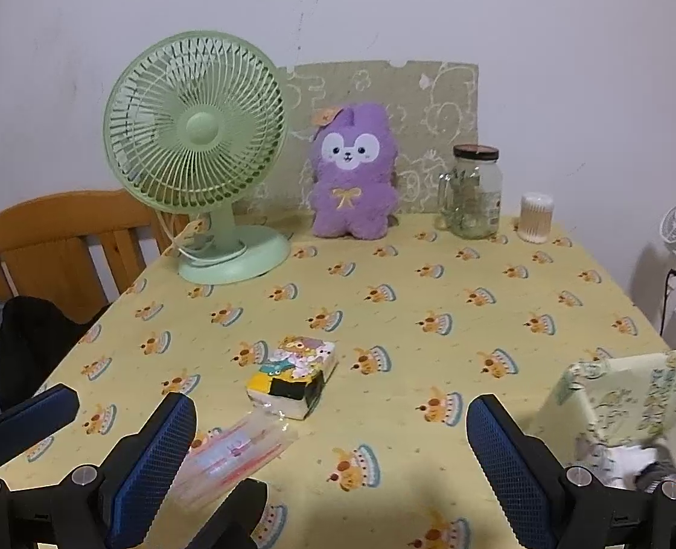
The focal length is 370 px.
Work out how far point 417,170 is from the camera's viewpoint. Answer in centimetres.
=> 62.9
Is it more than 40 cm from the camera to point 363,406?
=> No
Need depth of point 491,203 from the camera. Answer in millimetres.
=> 524
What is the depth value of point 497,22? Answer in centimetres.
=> 48.4
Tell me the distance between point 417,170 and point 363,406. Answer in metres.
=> 0.466
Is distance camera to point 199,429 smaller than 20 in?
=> Yes
